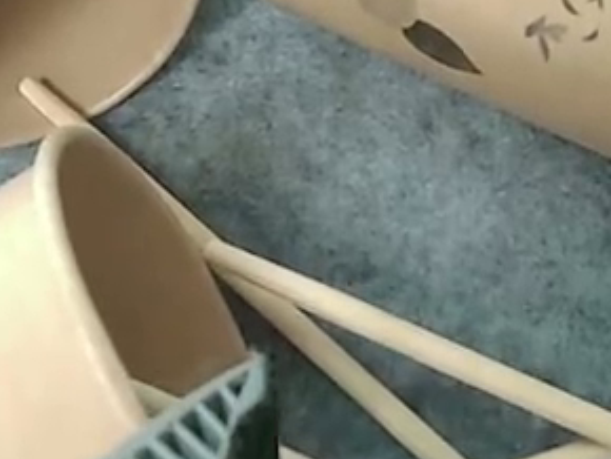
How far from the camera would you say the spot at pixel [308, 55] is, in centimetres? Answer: 20.3 cm, roughly.
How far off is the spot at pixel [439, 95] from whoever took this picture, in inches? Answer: 7.8 in from the camera.
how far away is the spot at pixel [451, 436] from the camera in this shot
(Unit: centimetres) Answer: The camera is 17.8 cm from the spot at pixel [451, 436].
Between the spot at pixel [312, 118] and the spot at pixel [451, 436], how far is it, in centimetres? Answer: ~7.1 cm
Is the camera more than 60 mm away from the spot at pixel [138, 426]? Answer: Yes.
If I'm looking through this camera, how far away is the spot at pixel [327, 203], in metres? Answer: 0.194 m from the camera.
